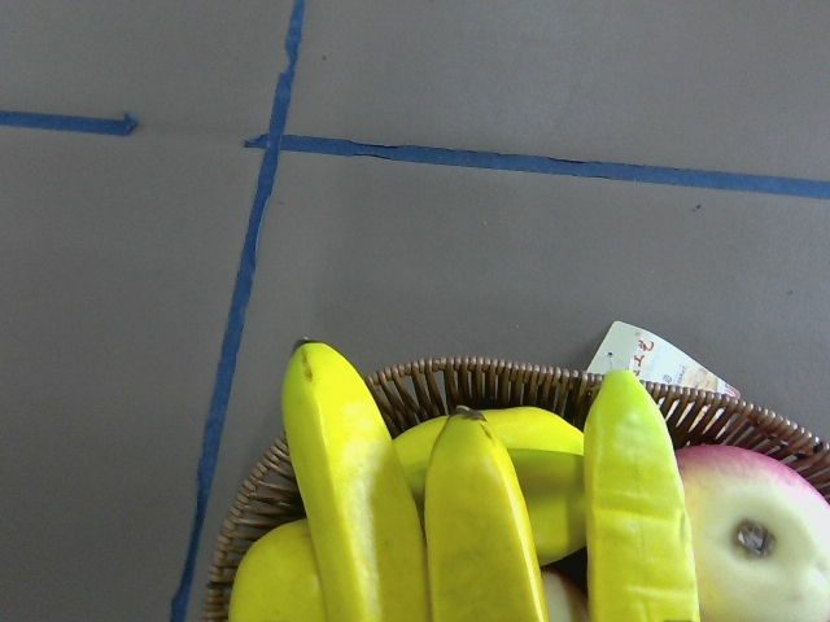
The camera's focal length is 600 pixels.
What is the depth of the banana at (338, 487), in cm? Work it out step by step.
Actual span ≈ 3.9 cm
Opposite edges: (301, 496), (403, 473)
Span in pixels = √((403 - 301)² + (496 - 473)²) = 105 px
Depth = focal length × actual span / span in pixels = 600 × 3.9 / 105 = 22.3 cm
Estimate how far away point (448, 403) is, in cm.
28.9
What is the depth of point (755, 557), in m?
0.217
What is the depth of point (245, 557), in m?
0.252
